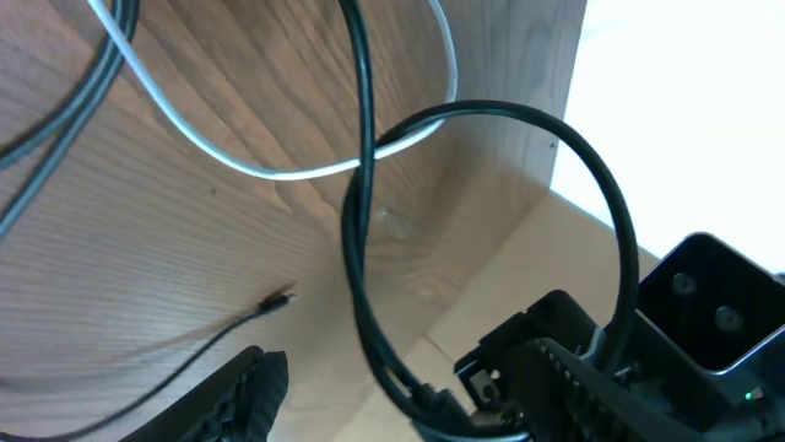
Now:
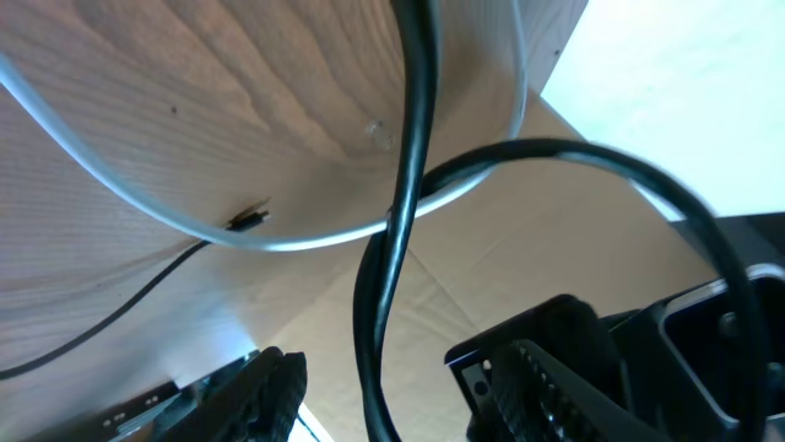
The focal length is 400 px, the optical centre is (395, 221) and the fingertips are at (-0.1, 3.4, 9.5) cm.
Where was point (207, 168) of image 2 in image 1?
[240, 246]
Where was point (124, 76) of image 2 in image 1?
[178, 162]
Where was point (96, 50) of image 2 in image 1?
[161, 141]
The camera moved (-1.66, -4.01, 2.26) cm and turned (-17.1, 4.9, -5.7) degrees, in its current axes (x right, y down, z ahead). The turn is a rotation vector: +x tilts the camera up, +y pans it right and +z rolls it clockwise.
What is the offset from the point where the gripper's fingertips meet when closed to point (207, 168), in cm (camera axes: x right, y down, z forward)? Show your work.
Same point in image 1: (240, 246)
Lens distortion: small
Corrected for the turn = (240, 246) rotated by (17.1, -4.9, 5.7) degrees = (197, 105)
Disparity in y = 105 - 168 = -63 px
Pixels from centre = 105 - 221 = -116 px
Depth = (focal length · move down - pixels from centre · move ahead) / disparity = (400 · (-4.01) - (-116) · 2.26) / (-63) = (-1604 - (-262.16)) / (-63) = -1341.84 / (-63) = 21.3 cm
Right of the camera = (x - centre x) · depth / focal length = (207 - 395) · 21.3 / 400 = -10.0 cm
Down from the camera = (y - centre y) · depth / focal length = (168 - 221) · 21.3 / 400 = -2.8 cm
From the fingertips = (right, down, depth) - fingertips = (-10.0, -2.8, 21.3) - (-0.1, 3.4, 9.5) = (-9.9, -6.2, 11.8) cm
Between the fingers? no
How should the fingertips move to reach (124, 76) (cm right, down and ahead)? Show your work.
Same point in image 1: (178, 162)
Lens distortion: small
Corrected for the turn = (178, 162) rotated by (17.1, -4.9, 5.7) degrees = (119, -5)
Disparity in y = -5 - 76 = -81 px
Pixels from centre = -5 - 221 = -226 px
Depth = (focal length · move down - pixels from centre · move ahead) / disparity = (400 · (-4.01) - (-226) · 2.26) / (-81) = (-1604 - (-510.76)) / (-81) = -1093.24 / (-81) = 13.5 cm
Right of the camera ≈ -9.3 cm
Down from the camera ≈ -5.0 cm
From the fingertips = (right, down, depth) - fingertips = (-9.3, -5.0, 13.5) - (-0.1, 3.4, 9.5) = (-9.2, -8.4, 4.0) cm
Between the fingers? no
